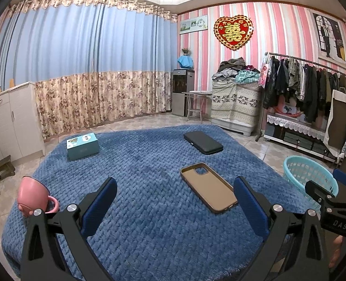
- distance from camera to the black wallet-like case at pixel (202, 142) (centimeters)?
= 48
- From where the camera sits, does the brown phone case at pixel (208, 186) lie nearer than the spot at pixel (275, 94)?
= Yes
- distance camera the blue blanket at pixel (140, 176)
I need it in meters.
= 0.33
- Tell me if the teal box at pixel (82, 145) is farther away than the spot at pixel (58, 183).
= Yes
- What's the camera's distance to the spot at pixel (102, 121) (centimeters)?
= 234
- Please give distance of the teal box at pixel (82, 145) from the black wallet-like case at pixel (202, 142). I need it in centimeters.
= 40
